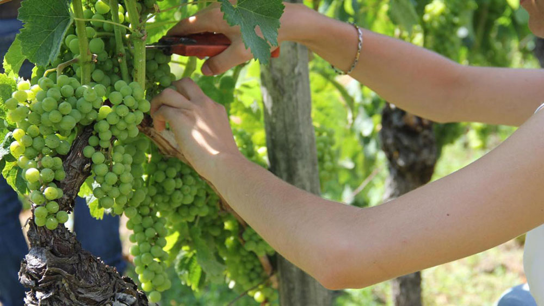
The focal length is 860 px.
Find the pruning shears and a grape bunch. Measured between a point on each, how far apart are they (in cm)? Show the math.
Pruning shears: pixel (196, 45), depth ≈ 106.5 cm
Grape bunch: pixel (46, 139), depth ≈ 90.9 cm
Difference across the image ≈ 18.7 cm
Depth difference = 106.5 − 90.9 = 15.6 cm
Straight-line distance = √(difference across the image² + depth difference²) = √(18.7² + 15.6²) = 24.4 cm
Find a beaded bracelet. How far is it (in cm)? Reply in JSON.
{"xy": [358, 52], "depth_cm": 126.8}
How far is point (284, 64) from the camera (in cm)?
126.8
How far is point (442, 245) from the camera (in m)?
0.909
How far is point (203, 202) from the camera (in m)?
1.177
